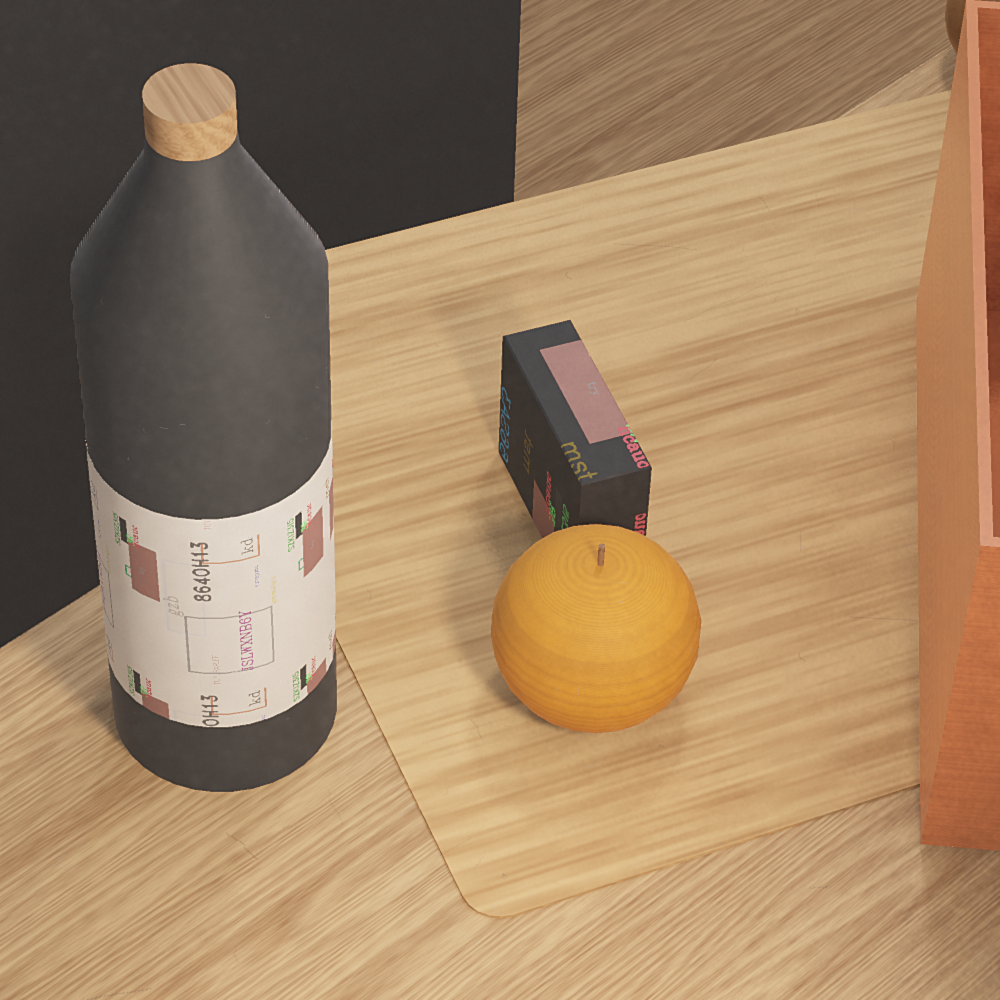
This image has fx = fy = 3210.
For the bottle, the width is 8.6 cm.
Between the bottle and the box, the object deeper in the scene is the box.
